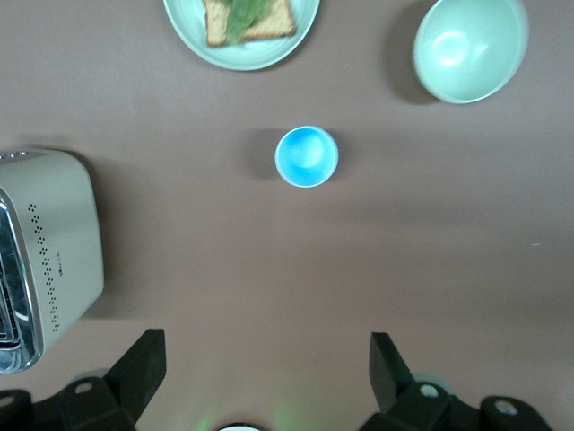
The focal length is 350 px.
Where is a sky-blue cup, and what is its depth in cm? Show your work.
Location: (306, 153)
Edge pixels: (306, 126), (306, 187)
Apparent size = 187 - 126 = 61 px
Actual size ≈ 8.1 cm
Distance from the camera = focal length × actual size / apparent size = 350 × 8.1 / 61 = 46.5 cm
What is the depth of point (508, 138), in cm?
51.8
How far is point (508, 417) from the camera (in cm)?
9.3
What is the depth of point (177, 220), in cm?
54.6
